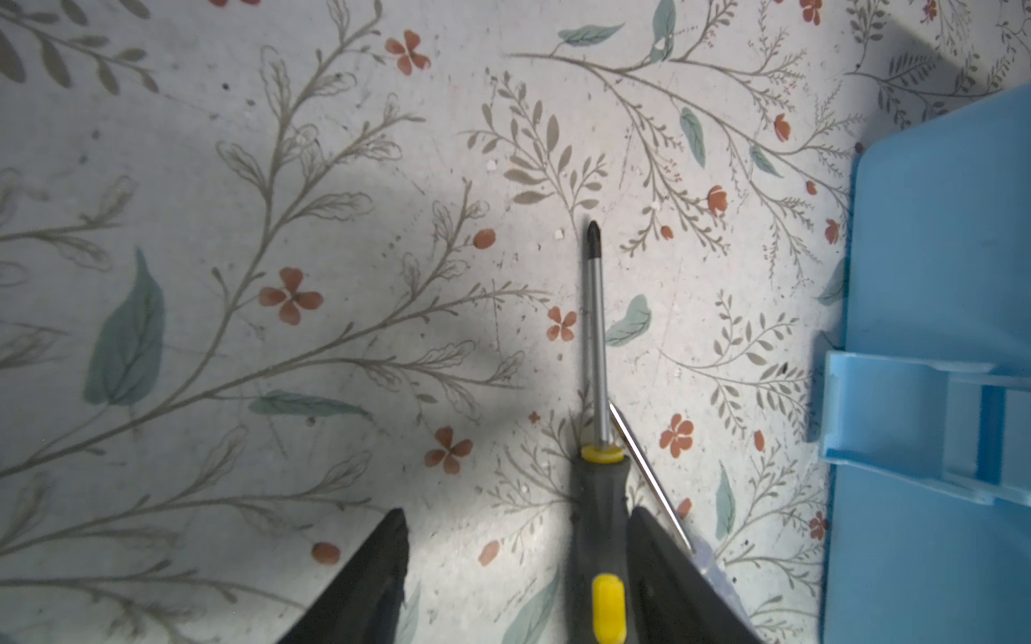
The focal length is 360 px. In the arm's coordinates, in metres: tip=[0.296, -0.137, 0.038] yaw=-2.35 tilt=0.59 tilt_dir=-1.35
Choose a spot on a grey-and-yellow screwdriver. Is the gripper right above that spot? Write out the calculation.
Grey-and-yellow screwdriver: pixel (600, 503)
Going straight down, the gripper lands at: (483, 488)
Gap right in the picture: about 0.036 m
Gap up in the picture: about -0.004 m
Picture right, in the arm's axes = (cos(yaw), sin(yaw)) = (cos(-2.35), sin(-2.35)) = (-0.703, -0.711)
Picture up, in the arm's axes = (-sin(yaw), cos(yaw)) = (0.711, -0.703)
Move = gap right * picture right + gap up * picture up = 0.036 * (-0.703, -0.711) + (-0.004) * (0.711, -0.703) = (-0.028, -0.023) m
New position = tip + move = (0.296, -0.137) + (-0.028, -0.023) = (0.268, -0.160) m
Length of the move = sqrt((-0.028)^2 + (-0.023)^2) = 0.036 m
Lined up (within 0.02 m)? 0.036 >= 0.02, so no
